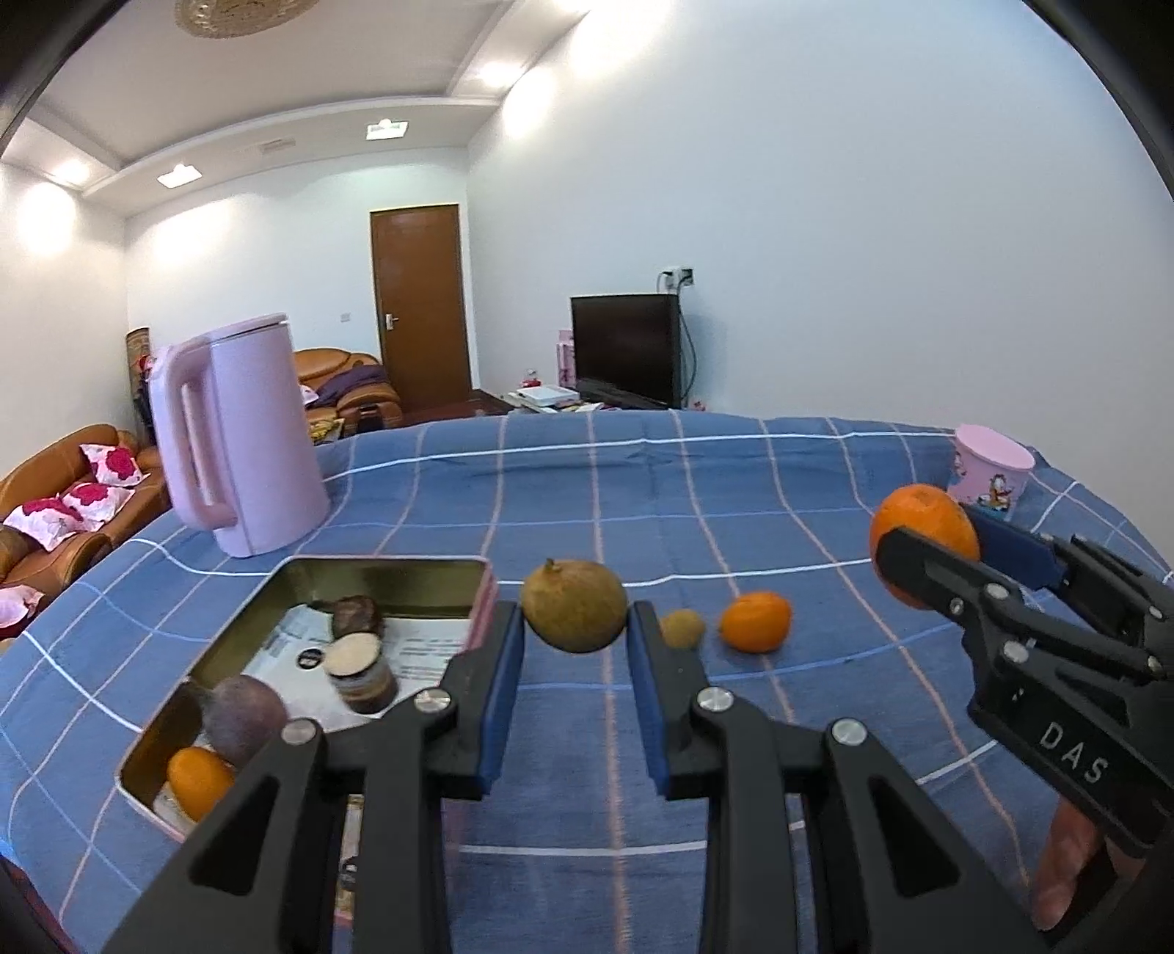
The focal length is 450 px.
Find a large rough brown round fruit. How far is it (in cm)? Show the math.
Position in the image: (572, 601)
Edges: (522, 606), (626, 606)
Size in pixels = 626 - 522 = 104 px
Real size ~ 2.7 cm
Depth = focal length * real size / size in pixels = 450 * 2.7 / 104 = 11.7 cm
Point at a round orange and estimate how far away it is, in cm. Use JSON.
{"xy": [756, 624], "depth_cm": 21.9}
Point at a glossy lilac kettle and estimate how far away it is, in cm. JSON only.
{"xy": [242, 472], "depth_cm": 31.7}
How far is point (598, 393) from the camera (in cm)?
206.2
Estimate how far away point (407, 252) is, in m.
3.55
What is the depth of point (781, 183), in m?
1.04
